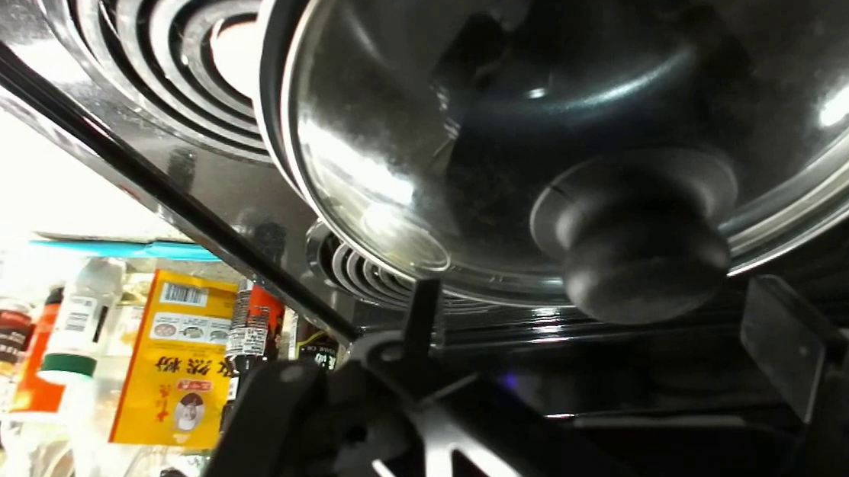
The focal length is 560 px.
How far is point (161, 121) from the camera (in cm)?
28.8
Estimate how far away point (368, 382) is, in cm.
11.2
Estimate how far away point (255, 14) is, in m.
0.23
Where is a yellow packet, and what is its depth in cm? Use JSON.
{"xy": [174, 389], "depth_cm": 54.1}
